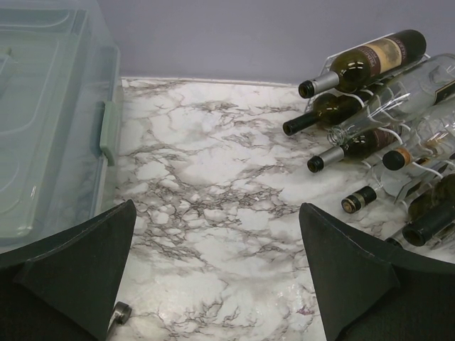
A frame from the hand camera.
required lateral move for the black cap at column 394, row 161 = right
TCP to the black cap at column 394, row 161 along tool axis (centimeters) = 18.3
